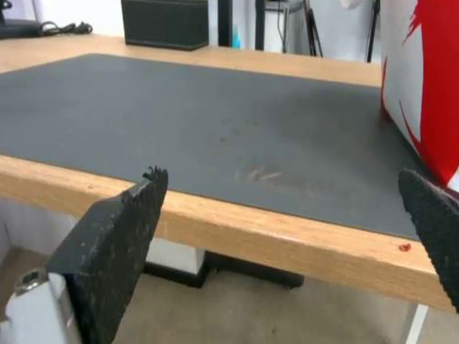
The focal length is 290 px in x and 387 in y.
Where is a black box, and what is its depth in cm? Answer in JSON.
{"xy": [156, 21], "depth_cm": 75.5}
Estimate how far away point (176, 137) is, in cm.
33.2
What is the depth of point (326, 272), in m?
0.218
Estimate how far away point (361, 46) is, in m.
2.841
